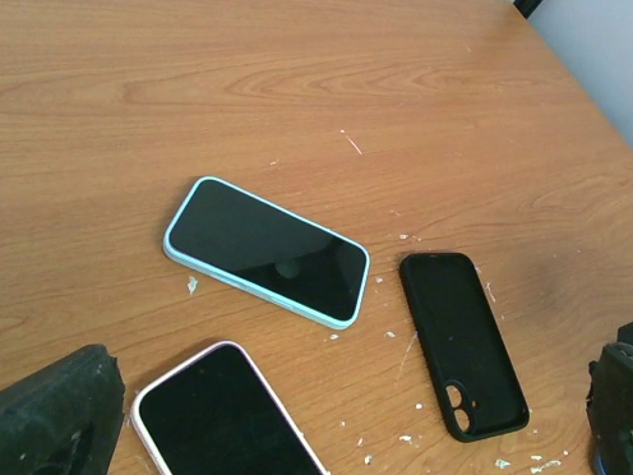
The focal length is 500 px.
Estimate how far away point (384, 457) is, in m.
0.333
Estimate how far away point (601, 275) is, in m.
0.543
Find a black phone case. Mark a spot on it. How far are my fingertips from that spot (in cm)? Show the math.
Where the fingertips would meet: at (355, 375), depth ≈ 9.5 cm
Black phone case: at (458, 332), depth ≈ 41.2 cm
Ahead = object depth - fingertip depth = 41.2 - 9.5 = 31.7 cm
Right of the fingertips ≈ 9.0 cm
Down from the fingertips ≈ 8.1 cm
Total distance = √(ahead² + right² + down²) = √(31.7² + 9.0² + 8.1²) = 33.9 cm
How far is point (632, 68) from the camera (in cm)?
77.4
